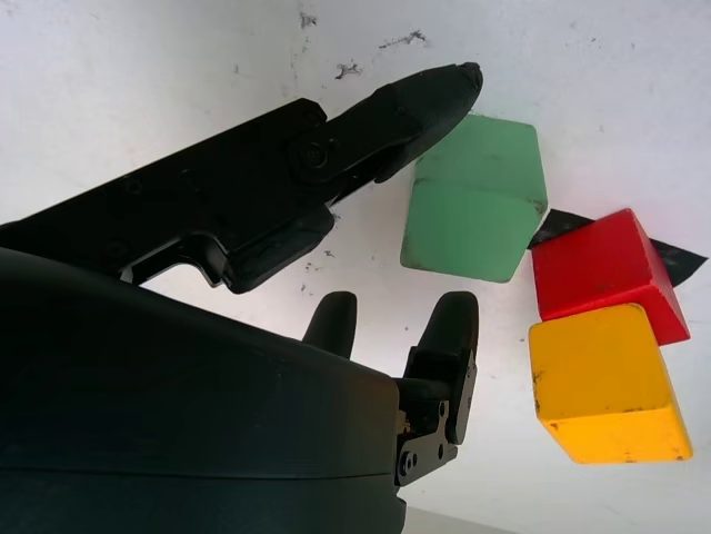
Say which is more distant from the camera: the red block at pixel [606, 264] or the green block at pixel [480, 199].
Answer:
The red block.
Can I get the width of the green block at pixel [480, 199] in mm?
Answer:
About 47 mm.
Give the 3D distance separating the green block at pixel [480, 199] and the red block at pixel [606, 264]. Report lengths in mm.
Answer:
About 75 mm.
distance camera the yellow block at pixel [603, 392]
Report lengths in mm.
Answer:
About 163 mm.
